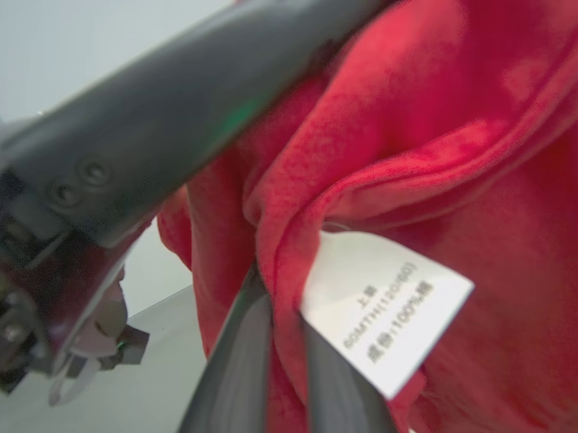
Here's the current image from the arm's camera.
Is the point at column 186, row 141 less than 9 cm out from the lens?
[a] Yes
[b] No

a

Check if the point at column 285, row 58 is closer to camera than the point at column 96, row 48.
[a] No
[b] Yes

b

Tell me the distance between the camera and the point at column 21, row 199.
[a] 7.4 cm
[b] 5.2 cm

b

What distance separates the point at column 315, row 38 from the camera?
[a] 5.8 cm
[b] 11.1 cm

a

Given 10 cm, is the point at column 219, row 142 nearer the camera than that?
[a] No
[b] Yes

b

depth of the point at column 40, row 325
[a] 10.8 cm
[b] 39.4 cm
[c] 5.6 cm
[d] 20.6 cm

c

